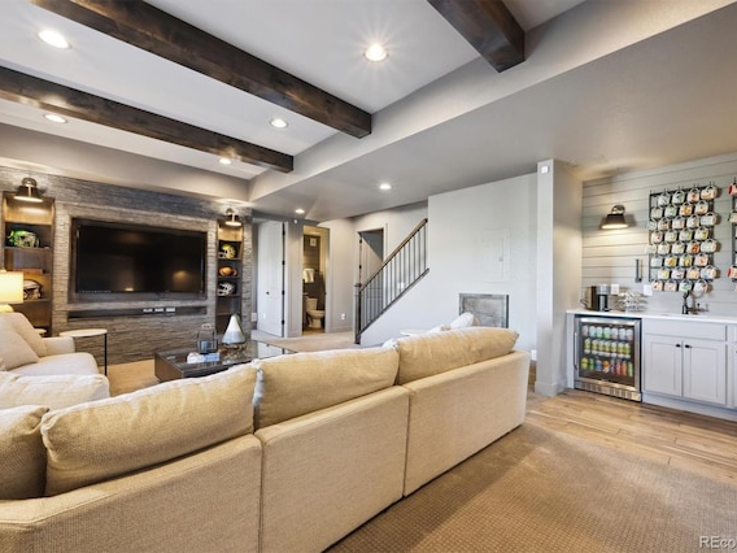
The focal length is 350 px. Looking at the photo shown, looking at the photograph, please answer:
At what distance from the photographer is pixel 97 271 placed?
471cm

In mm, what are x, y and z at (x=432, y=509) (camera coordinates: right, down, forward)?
(326, 1182, 1783)

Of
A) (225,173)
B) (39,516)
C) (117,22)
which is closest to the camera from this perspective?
(39,516)

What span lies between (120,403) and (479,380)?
6.31ft

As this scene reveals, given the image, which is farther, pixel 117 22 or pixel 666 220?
pixel 666 220

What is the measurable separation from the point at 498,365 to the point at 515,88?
190 centimetres

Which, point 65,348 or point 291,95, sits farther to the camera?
point 65,348

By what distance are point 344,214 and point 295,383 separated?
223 inches

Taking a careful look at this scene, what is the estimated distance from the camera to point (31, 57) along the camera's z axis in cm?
263

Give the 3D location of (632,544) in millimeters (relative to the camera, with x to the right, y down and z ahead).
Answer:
(1182, 1199, 1573)

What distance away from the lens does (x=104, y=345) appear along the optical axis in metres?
4.32

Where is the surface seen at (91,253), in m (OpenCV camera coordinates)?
(-3.67, -0.30, 4.66)

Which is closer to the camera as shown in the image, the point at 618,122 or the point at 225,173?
the point at 618,122

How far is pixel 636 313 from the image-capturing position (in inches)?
145

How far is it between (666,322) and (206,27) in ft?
14.8

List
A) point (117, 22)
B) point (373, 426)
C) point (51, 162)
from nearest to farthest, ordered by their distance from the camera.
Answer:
point (373, 426), point (117, 22), point (51, 162)

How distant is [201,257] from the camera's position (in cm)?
561

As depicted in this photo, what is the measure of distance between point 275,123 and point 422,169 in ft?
5.56

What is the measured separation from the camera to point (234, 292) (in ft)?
20.1

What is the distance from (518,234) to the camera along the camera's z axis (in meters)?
4.42

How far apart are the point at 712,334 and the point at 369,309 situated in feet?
16.6

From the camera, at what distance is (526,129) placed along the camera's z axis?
2.94 metres

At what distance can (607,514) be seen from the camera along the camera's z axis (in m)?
1.77
